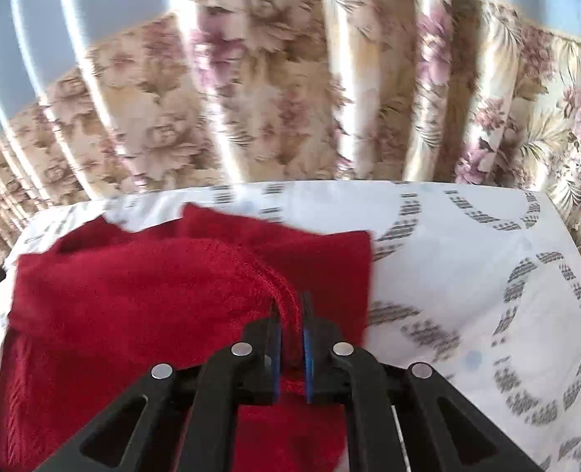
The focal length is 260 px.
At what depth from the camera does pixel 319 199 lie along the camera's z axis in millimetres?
264

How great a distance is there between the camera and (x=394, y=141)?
1.417 ft

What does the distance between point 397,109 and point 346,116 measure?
0.139 metres

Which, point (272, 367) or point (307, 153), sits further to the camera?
point (307, 153)

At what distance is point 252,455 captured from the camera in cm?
9.3

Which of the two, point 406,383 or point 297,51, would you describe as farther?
point 297,51

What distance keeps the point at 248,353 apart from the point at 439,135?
0.385 meters

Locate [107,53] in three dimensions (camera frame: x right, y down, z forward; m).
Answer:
(-0.310, -0.312, 0.263)

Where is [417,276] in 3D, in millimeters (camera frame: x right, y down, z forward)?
(104, 33, 190)

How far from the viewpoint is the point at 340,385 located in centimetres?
6.4

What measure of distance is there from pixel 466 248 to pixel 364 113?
0.222 m

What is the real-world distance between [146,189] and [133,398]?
52.4cm

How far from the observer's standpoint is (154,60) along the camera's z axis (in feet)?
1.097

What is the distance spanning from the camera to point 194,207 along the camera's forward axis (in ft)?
0.819

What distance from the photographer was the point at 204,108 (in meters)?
0.347

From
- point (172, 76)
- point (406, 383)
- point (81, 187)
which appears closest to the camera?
point (406, 383)

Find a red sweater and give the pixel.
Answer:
(129, 295)

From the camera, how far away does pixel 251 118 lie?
352 millimetres
